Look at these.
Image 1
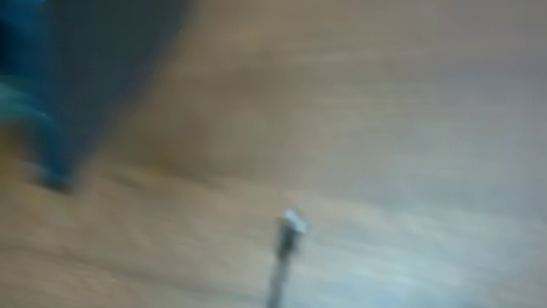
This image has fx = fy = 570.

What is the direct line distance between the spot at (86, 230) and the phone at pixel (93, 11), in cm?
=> 28.4
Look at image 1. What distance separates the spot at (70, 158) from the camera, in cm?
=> 16.8
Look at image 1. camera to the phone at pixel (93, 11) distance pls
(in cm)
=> 16.7
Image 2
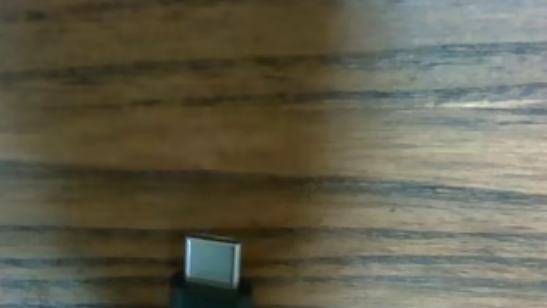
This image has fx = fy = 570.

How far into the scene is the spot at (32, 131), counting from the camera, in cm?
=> 7.9
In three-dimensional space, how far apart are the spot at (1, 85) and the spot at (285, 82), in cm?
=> 4.0
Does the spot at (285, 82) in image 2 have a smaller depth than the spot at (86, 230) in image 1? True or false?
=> True
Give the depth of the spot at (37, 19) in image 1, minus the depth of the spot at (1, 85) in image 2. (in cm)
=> 6.3
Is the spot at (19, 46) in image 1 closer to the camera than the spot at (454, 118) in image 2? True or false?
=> False
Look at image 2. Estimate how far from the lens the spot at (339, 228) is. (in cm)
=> 8.7
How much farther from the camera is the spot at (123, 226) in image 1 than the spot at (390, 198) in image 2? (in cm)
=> 32.7
